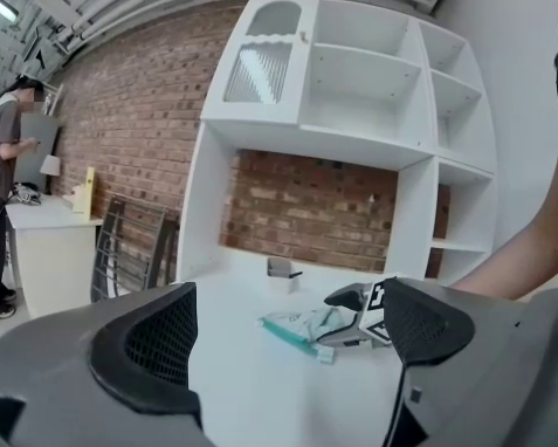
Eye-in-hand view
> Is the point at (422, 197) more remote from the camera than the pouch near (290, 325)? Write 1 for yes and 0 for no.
1
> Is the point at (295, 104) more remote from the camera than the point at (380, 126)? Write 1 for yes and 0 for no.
0
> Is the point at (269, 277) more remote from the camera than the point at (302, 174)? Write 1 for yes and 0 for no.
0
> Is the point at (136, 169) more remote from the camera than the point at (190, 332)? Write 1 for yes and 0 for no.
1
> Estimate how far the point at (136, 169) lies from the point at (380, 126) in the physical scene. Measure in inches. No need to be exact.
52 inches
